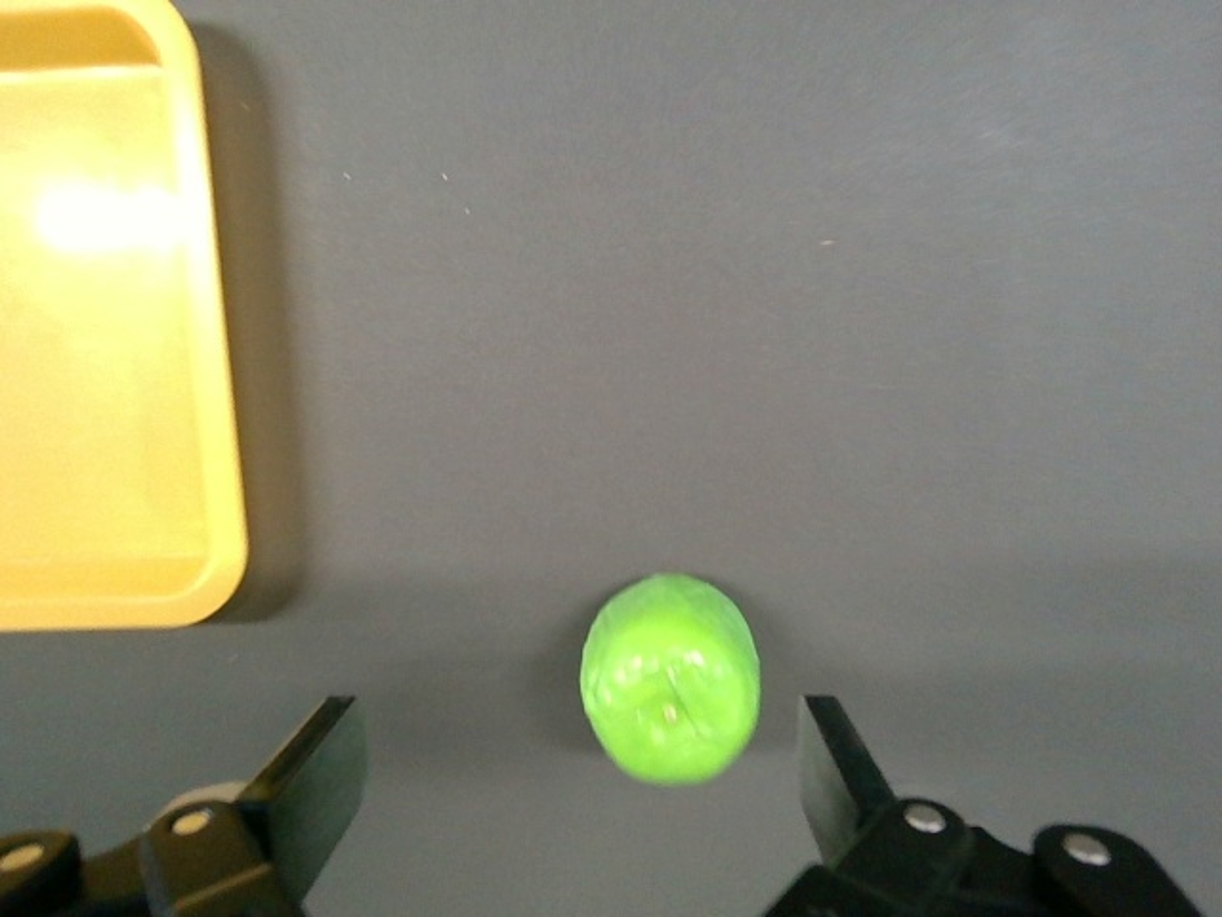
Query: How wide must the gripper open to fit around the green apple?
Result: about 67mm
